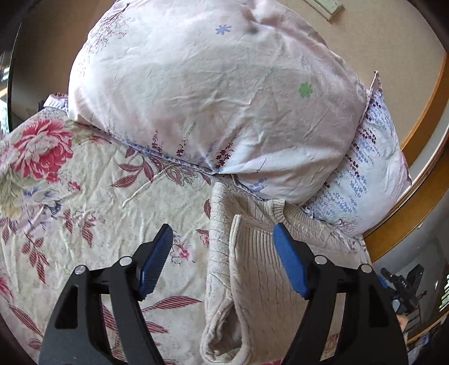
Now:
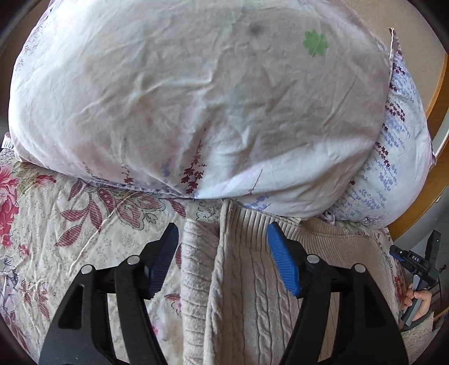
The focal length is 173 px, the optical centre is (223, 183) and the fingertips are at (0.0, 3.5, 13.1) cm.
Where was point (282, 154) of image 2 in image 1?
[278, 151]
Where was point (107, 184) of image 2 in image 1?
[154, 154]
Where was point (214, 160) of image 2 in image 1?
[239, 148]
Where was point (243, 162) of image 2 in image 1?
[256, 152]
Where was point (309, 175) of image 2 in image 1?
[293, 165]
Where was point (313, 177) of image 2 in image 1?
[296, 167]
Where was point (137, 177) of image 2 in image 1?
[188, 150]
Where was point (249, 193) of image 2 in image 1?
[256, 172]
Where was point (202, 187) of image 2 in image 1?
[227, 165]
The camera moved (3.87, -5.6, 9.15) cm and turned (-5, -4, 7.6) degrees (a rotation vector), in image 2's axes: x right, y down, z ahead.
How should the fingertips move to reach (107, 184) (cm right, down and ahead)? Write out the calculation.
In image 1: (154, 154)
Lens distortion: too large to triangulate
Depth by eye ≈ 15.8 cm
Right of the camera ≈ -12.7 cm
Down from the camera ≈ 0.1 cm
Offset = (right, down, depth) - fingertips = (-12.7, 0.1, 15.8) - (0.0, 3.5, 13.1) = (-12.7, -3.4, 2.7) cm
Is that point where the fingertips would close? no
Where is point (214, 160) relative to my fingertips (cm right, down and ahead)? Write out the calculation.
In image 1: (239, 148)
Lens distortion: small
Without the rotation = (239, 148) rotated by (5, 4, -7.6) degrees = (246, 129)
Parallax in x = 246 - 214 = 32 px
Pixels from centre = 246 - 223 = 23 px
Depth = (focal length · move right - pixels from centre · move ahead) / parallax = (173 · 3.87 - 23 · 9.15) / 32 = (669.51 - 210.45) / 32 = 459.06 / 32 = 14.3 cm
Right of the camera = (x - centre x) · depth / focal length = (214 - 223) · 14.3 / 173 = -0.7 cm
Down from the camera = (y - centre y) · depth / focal length = (160 - 183) · 14.3 / 173 = -1.9 cm
Offset = (right, down, depth) - fingertips = (-0.7, -1.9, 14.3) - (0.0, 3.5, 13.1) = (-0.7, -5.4, 1.2) cm
Is that point where the fingertips would close? no
